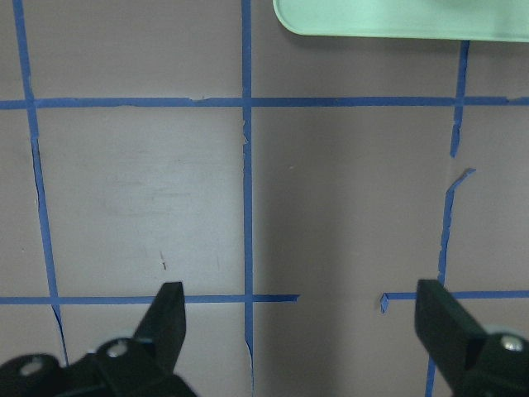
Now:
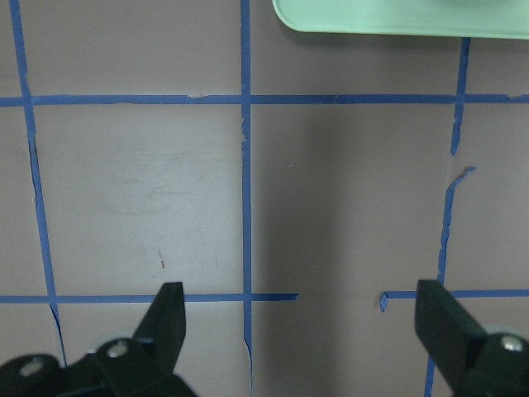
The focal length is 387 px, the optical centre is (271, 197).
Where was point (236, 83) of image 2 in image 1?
[237, 86]
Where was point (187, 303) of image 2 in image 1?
[188, 304]
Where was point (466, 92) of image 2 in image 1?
[466, 94]
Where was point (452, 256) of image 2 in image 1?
[452, 258]
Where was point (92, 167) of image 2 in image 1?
[94, 169]
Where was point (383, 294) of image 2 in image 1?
[384, 295]
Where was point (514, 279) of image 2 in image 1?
[514, 281]
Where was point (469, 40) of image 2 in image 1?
[469, 43]
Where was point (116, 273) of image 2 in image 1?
[118, 274]
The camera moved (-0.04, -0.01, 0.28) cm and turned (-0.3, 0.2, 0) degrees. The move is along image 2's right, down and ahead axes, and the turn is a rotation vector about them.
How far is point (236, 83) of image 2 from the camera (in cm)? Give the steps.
Match in image 1: (237, 86)
Lens distortion: small
Without the rotation = (237, 86) rotated by (0.3, -0.2, 0) degrees = (236, 84)
Parallax in y = 84 - 83 = 1 px, too small to triangulate
Depth ≈ 41.9 cm
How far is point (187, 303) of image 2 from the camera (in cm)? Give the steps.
Match in image 1: (188, 304)
Lens distortion: small
Without the rotation = (188, 304) rotated by (0.3, -0.2, 0) degrees = (187, 302)
Parallax in y = 302 - 303 = -1 px, too small to triangulate
Depth ≈ 47.3 cm
